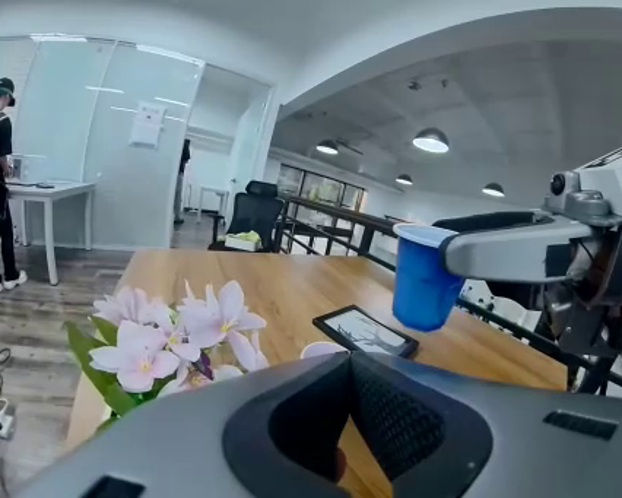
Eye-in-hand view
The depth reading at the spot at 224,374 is 15.0 cm.
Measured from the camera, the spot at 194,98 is 226.5 cm away.
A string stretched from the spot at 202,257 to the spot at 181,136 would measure 239.1 cm.
